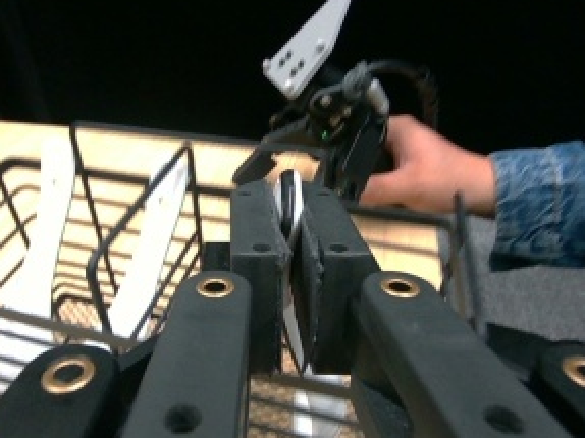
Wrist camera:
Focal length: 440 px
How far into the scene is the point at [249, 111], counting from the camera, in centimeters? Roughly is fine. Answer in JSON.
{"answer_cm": 105}

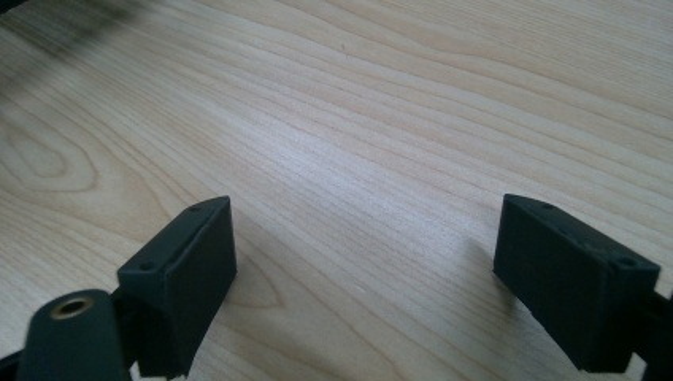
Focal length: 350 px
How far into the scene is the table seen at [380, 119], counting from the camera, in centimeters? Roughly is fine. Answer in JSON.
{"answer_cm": 15}

